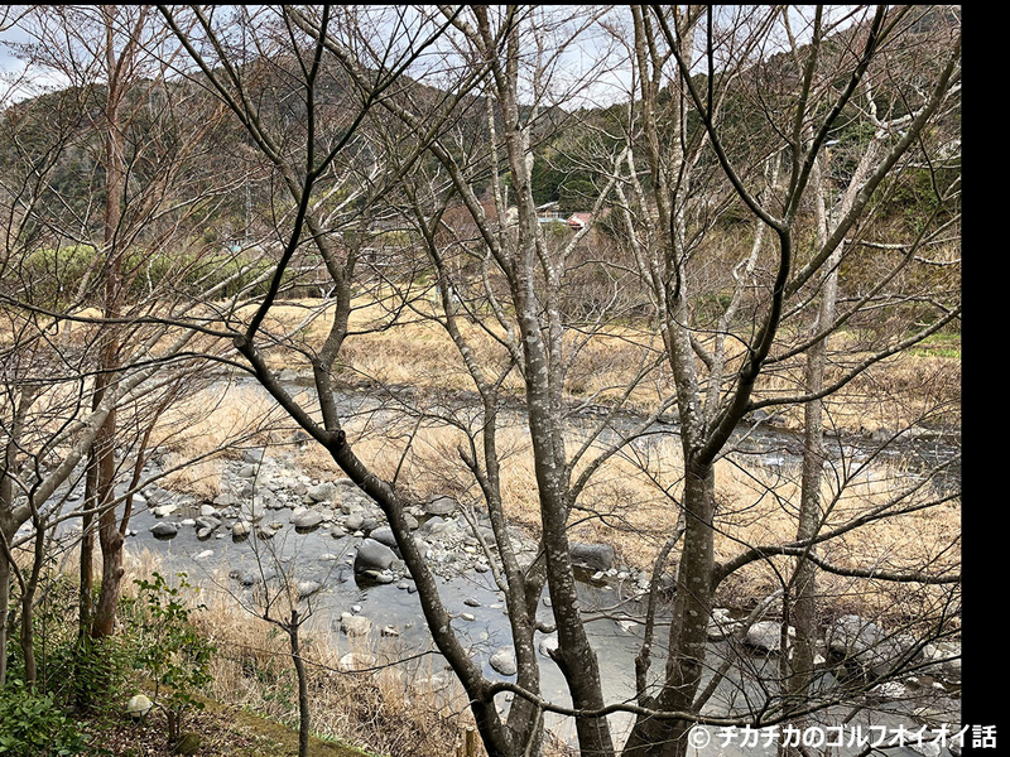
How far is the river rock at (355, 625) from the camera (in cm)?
512.1
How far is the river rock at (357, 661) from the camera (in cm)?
443.4
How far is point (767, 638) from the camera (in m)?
4.84
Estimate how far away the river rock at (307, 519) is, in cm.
713.9
